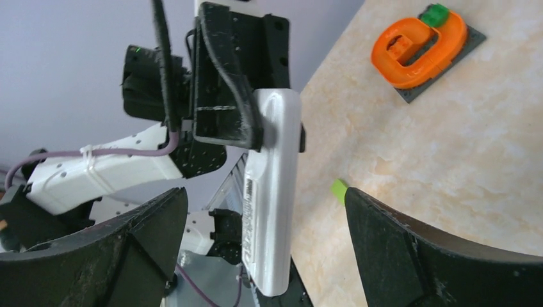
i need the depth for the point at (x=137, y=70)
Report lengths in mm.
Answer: 261 mm
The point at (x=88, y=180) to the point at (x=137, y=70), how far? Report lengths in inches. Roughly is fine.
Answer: 6 in
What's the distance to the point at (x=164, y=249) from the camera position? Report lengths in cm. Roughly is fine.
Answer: 12 cm
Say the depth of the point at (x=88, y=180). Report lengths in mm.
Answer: 335 mm
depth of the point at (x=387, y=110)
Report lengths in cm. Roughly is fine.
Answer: 47 cm
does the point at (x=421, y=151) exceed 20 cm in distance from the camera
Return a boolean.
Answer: true
